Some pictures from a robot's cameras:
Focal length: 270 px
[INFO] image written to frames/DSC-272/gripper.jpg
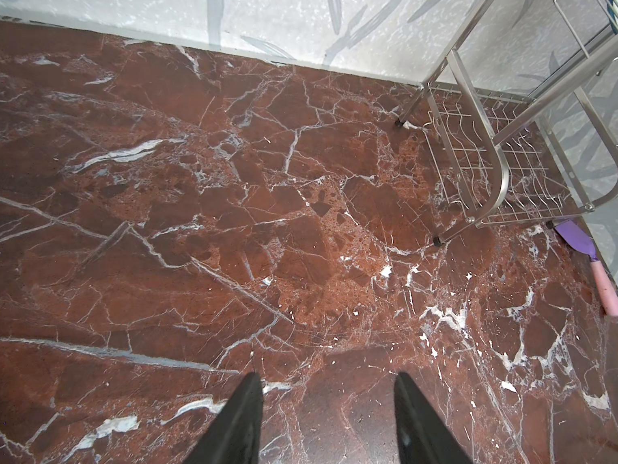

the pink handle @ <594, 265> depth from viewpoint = 49.8 cm
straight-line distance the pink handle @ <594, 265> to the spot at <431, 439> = 69.7 cm
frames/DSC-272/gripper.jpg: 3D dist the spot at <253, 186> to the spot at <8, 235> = 24.6 cm
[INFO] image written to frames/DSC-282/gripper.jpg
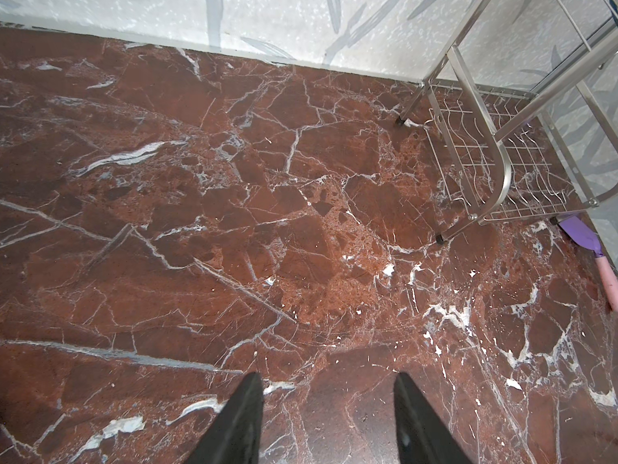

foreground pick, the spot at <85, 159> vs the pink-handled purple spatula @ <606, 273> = The spot at <85, 159>
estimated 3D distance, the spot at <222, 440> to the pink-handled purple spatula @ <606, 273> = 73.4 cm
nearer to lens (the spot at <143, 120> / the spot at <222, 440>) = The spot at <222, 440>
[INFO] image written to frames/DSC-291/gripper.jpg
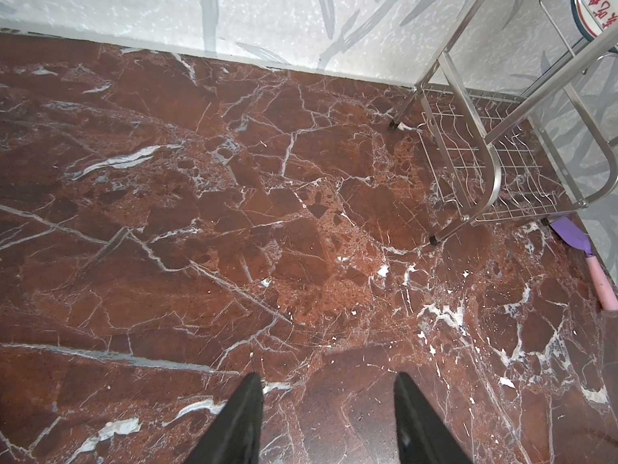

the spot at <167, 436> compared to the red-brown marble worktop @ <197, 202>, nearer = The spot at <167, 436>
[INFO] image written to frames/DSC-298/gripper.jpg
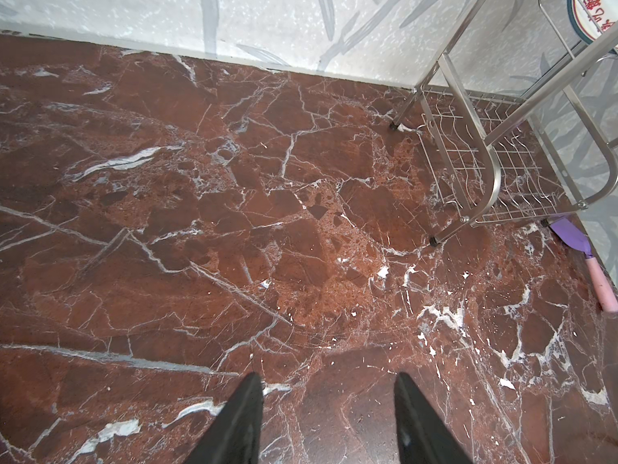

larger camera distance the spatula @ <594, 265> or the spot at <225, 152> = The spatula @ <594, 265>
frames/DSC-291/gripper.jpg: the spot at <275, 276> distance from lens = 35.9 cm
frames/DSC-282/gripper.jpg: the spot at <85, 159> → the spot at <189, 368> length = 25.7 cm
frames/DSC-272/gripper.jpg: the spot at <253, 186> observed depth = 39.0 cm
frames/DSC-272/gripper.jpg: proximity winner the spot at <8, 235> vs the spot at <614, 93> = The spot at <8, 235>
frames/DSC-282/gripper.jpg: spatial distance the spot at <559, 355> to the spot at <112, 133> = 72.9 cm
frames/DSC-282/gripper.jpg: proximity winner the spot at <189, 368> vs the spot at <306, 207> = The spot at <189, 368>
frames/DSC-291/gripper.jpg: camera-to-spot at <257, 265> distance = 35.9 cm
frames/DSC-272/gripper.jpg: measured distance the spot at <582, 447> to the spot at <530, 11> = 72.7 cm
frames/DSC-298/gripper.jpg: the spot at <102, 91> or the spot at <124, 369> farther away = The spot at <102, 91>
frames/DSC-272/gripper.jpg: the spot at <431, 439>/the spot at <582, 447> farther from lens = The spot at <582, 447>
